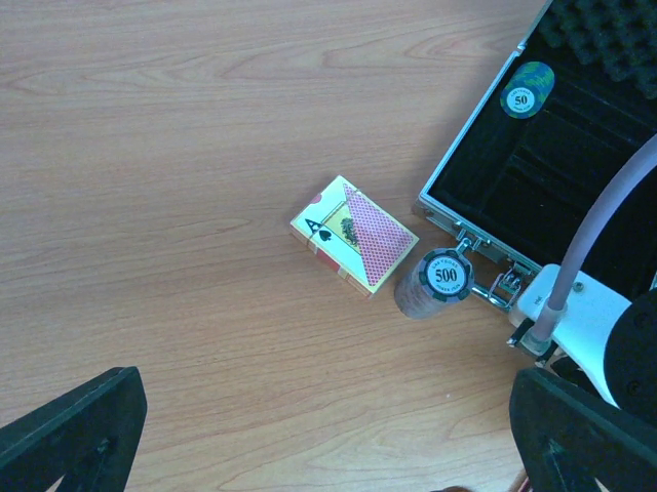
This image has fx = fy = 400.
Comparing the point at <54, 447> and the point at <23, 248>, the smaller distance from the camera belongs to the point at <54, 447>.
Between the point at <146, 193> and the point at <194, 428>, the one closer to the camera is the point at <194, 428>.
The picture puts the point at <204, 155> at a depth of 375 mm.
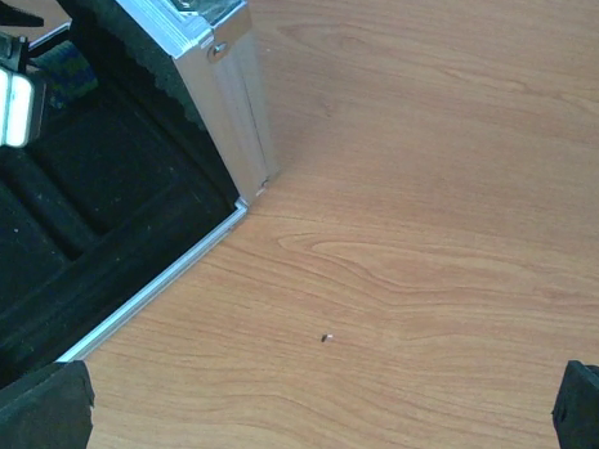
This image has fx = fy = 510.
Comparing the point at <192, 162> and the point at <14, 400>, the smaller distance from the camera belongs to the point at <14, 400>.
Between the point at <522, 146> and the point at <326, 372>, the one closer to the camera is the point at <326, 372>.
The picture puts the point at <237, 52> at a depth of 183 mm.
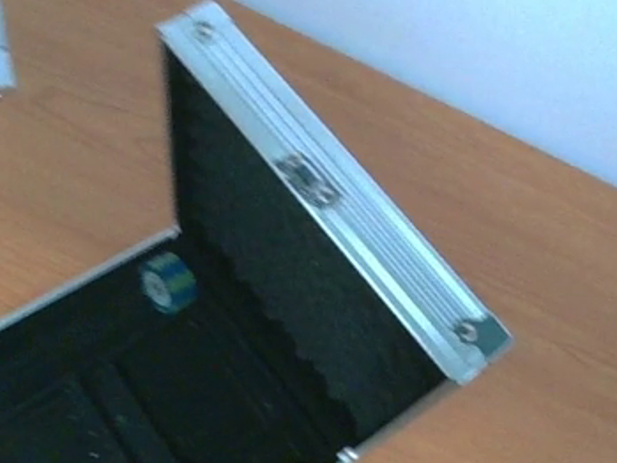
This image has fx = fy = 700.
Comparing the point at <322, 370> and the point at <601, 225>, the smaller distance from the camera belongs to the point at <322, 370>.
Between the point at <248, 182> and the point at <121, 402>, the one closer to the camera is the point at <248, 182>.
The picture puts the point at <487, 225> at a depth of 621 mm.
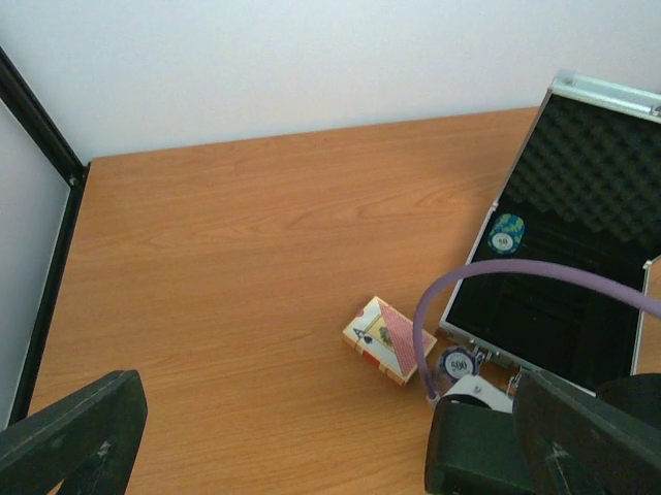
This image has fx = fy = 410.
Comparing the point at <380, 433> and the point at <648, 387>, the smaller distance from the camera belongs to the point at <648, 387>.
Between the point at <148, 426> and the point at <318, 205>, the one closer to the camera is the point at <148, 426>.
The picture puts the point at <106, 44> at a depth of 545 mm.
